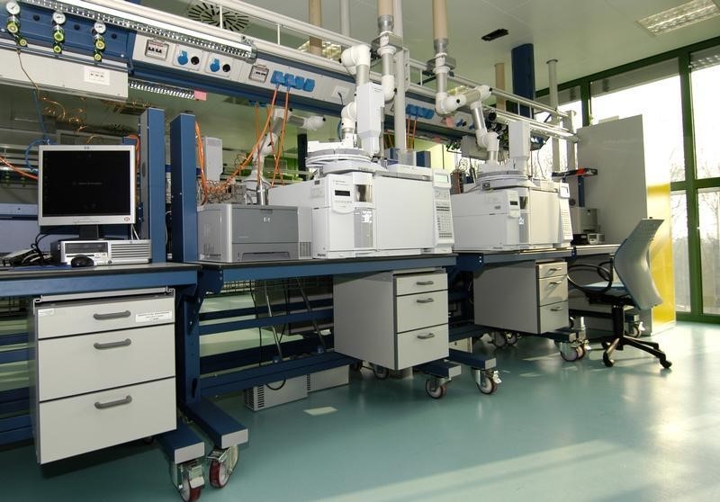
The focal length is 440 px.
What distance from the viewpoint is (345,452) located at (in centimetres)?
197

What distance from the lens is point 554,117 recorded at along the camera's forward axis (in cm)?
515

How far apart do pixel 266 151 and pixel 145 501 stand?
1956mm

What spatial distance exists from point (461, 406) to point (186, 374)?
148 cm

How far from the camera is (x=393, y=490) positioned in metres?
1.66

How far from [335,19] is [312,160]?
2601 mm

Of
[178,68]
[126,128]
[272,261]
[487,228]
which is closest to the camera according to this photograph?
[272,261]

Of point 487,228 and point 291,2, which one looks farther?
point 291,2

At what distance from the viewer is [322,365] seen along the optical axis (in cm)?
254

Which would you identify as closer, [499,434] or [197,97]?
[499,434]

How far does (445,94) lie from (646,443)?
2.46 metres

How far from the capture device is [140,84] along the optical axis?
2529 millimetres

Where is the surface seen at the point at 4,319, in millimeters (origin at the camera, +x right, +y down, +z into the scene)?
(-4534, 879, 5660)

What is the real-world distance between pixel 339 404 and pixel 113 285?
1.53 m

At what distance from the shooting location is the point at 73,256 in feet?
5.65

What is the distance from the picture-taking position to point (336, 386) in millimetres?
2887

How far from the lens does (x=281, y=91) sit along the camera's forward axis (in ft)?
9.42

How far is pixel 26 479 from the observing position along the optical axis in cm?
177

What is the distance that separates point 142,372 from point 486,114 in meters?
3.39

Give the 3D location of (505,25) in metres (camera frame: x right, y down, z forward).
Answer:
(1.44, -2.24, 4.39)

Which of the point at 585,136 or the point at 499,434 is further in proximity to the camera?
the point at 585,136

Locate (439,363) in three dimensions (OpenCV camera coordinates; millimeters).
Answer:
(478, 678, 2662)

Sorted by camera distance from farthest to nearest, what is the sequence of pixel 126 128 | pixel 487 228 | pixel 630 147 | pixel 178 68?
1. pixel 126 128
2. pixel 630 147
3. pixel 487 228
4. pixel 178 68
